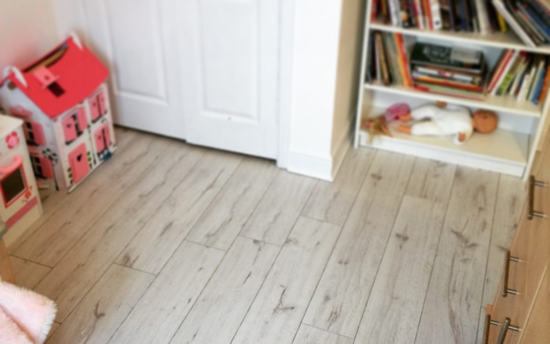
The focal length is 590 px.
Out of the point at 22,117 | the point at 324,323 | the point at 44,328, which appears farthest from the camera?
the point at 22,117

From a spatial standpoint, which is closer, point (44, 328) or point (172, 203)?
point (44, 328)

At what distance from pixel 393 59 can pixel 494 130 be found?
24.2 inches

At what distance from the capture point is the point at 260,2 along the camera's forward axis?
7.63 ft

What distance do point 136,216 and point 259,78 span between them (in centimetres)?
77

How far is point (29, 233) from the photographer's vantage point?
2.29m

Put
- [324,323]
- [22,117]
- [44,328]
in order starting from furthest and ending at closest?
[22,117] → [324,323] → [44,328]

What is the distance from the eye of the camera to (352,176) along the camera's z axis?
2641 millimetres

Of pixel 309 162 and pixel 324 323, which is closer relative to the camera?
pixel 324 323

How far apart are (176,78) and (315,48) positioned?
702 mm

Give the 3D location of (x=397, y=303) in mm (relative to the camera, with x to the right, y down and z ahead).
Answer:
(420, 450, 2018)

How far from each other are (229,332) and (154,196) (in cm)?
80

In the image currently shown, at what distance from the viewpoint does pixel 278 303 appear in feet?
6.59

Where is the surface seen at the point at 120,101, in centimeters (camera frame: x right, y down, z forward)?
(-75, -34, 285)

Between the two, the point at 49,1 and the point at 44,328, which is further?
the point at 49,1

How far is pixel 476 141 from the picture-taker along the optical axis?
273cm

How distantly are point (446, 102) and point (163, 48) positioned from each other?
4.41 ft

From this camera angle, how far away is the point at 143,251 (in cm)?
221

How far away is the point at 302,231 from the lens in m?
2.32

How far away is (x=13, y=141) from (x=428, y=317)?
1590 mm

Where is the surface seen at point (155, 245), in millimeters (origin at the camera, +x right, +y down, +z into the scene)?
(-455, 278, 2236)

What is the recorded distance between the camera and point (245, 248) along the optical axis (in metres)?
2.23

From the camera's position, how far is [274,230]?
2.33 m
